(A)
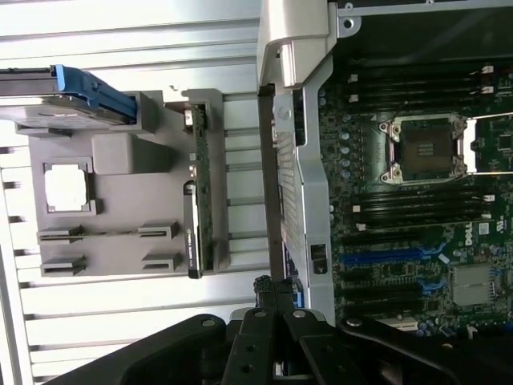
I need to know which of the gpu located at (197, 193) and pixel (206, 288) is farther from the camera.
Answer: pixel (206, 288)
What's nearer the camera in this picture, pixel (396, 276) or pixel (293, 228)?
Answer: pixel (293, 228)
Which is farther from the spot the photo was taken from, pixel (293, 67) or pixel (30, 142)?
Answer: pixel (30, 142)
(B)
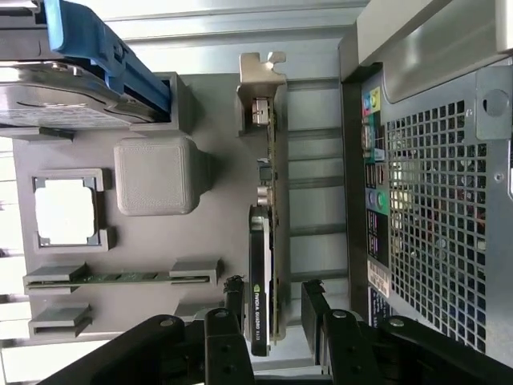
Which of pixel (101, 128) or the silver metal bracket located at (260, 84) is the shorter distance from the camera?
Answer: the silver metal bracket located at (260, 84)
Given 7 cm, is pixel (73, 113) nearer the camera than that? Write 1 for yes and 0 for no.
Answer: 0
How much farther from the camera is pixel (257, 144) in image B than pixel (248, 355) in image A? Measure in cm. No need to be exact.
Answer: 17 cm
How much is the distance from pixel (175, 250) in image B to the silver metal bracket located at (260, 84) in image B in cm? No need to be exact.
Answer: roughly 17 cm
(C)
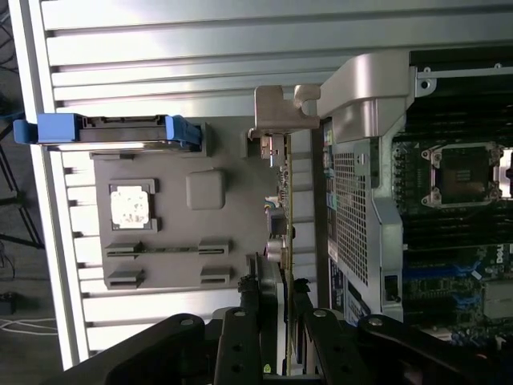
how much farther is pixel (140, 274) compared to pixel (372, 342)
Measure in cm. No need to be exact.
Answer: roughly 29 cm
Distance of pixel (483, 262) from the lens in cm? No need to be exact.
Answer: roughly 39 cm
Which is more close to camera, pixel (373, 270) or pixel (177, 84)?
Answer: pixel (373, 270)
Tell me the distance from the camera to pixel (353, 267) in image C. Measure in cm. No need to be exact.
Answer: roughly 29 cm
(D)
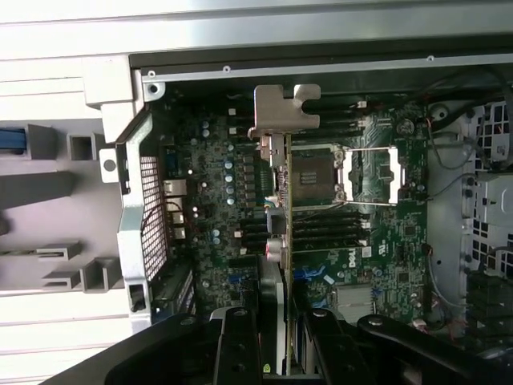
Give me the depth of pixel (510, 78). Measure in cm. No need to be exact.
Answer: roughly 31 cm
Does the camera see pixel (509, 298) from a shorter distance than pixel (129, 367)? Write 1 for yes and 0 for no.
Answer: 0
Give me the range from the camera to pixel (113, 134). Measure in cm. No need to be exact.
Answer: roughly 22 cm
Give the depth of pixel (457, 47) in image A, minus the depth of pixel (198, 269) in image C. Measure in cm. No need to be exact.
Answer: -10 cm
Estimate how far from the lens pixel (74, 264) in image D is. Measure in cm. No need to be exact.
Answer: roughly 39 cm
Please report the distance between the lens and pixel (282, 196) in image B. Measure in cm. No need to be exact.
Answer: roughly 25 cm
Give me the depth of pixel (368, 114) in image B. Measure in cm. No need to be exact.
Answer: roughly 23 cm
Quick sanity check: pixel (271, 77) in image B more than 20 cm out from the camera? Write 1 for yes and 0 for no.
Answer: 0
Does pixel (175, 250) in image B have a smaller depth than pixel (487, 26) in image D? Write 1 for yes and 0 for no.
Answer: 1
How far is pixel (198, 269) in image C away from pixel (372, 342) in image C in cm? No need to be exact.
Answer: roughly 32 cm
